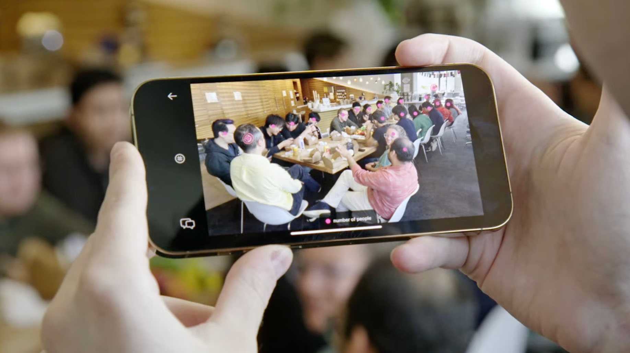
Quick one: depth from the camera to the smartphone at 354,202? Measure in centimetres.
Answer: 32.6 centimetres
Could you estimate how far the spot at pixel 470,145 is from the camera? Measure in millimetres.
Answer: 336 millimetres
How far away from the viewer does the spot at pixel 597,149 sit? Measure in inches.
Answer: 12.1 inches
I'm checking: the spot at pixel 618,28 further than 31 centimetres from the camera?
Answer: nope
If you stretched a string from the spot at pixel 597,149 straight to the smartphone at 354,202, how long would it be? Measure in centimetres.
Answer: 9.8 centimetres
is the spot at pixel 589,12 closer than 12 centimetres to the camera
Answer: nope
